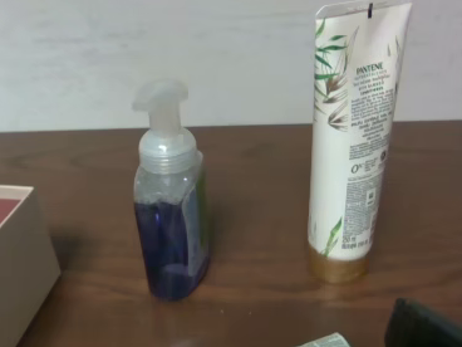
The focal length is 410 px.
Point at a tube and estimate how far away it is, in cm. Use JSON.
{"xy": [362, 24], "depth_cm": 24.0}
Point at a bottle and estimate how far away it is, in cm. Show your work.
Pixel: (170, 176)
Edges: (134, 192), (203, 187)
Span in the image = sqrt((203 - 134)^2 + (192 - 187)^2) = 69 px
True span: about 5.2 cm
Depth = focal length * true span / span in the image = 410 * 5.2 / 69 = 30.9 cm
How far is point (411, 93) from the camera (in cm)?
56.0
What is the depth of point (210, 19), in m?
0.545
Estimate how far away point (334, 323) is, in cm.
29.7
